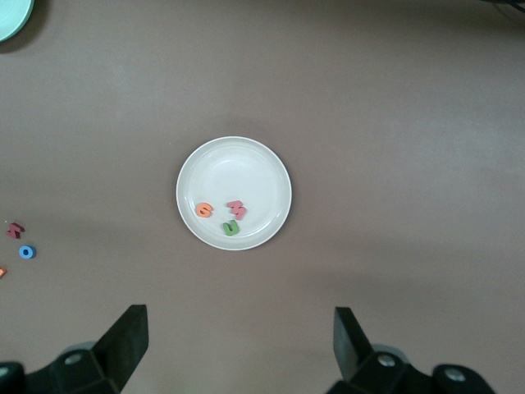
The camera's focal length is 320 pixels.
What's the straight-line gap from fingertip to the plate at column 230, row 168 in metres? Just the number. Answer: 0.412
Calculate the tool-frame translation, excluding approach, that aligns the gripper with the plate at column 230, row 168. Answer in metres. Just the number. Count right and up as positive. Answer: [-0.044, 0.065]
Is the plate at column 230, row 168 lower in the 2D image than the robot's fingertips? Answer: no
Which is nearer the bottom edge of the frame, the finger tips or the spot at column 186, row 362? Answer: the spot at column 186, row 362
